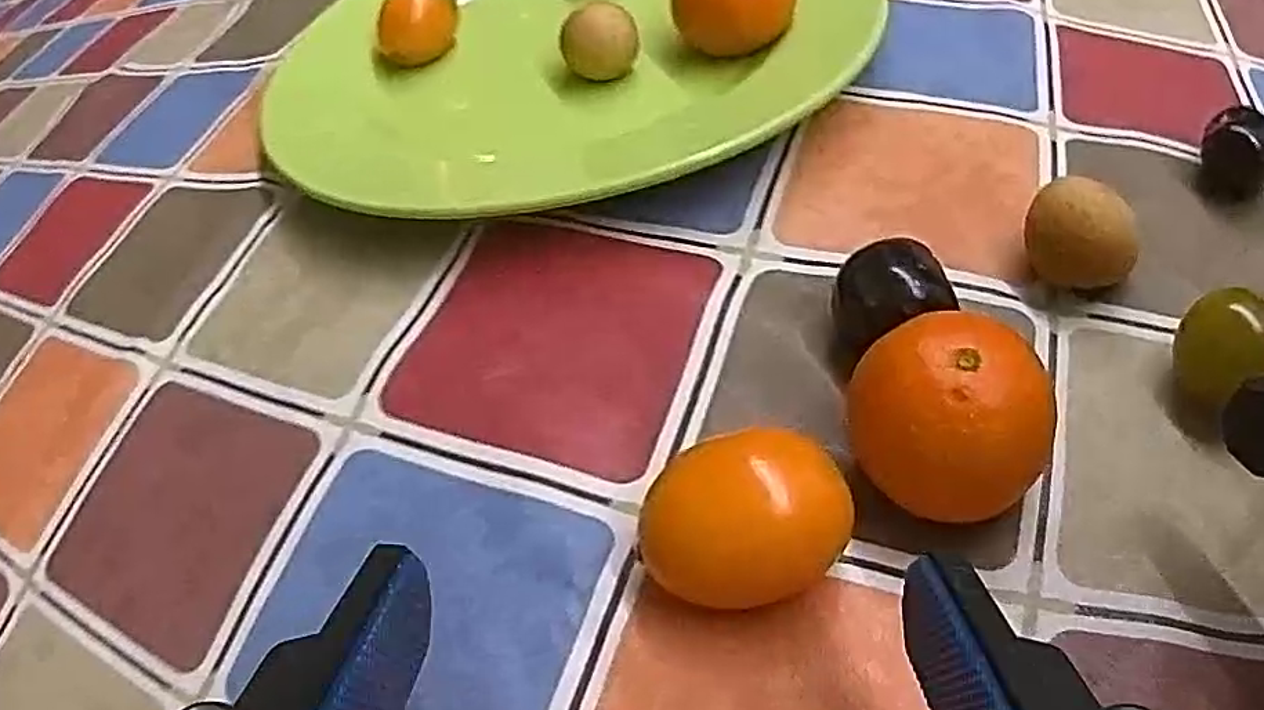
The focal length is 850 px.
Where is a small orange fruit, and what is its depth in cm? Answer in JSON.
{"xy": [948, 408], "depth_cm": 13.8}
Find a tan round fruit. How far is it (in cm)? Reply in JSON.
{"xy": [1078, 228], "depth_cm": 17.5}
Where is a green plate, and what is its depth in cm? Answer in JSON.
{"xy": [495, 127], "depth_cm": 25.7}
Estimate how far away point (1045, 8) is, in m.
0.278
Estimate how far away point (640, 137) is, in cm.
23.2
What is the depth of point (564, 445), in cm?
17.9
